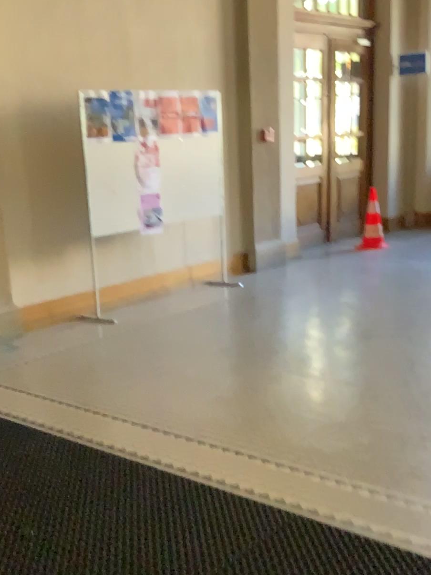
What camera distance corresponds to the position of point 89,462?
367 centimetres

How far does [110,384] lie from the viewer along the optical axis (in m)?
4.84

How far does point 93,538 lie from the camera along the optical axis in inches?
115

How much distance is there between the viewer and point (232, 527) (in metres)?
2.99

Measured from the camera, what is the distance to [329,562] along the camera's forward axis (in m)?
2.72

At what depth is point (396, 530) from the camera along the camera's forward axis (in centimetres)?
293

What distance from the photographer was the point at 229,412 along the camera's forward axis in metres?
4.27

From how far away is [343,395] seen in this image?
448 cm

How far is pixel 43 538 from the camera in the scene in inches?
115
